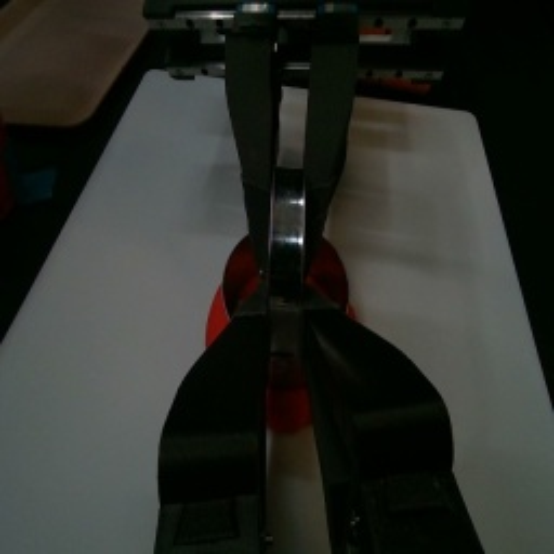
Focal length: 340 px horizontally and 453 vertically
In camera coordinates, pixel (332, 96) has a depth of 15.4 centimeters.
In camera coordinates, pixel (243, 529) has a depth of 6.6 centimeters.
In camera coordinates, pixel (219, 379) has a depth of 9.2 centimeters.
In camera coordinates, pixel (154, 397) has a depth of 16.7 centimeters.
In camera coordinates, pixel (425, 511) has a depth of 6.7 centimeters.
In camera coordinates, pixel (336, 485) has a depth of 10.4 centimeters.
